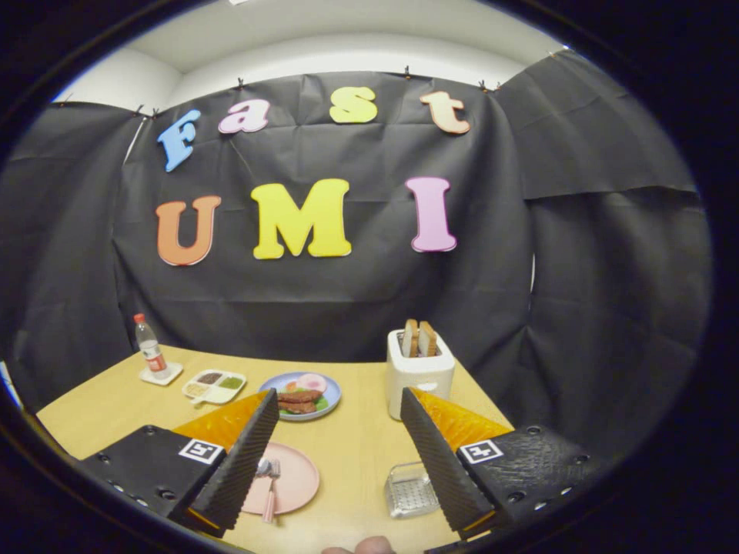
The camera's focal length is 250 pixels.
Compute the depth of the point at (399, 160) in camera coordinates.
around 80.2 centimetres

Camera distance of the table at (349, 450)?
around 34.0 centimetres

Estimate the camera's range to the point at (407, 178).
around 81.0 centimetres

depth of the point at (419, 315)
around 85.0 centimetres

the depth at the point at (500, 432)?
around 8.2 centimetres

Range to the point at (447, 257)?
around 84.4 centimetres

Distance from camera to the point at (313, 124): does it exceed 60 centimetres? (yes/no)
yes

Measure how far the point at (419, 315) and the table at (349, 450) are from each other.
around 58.6 centimetres

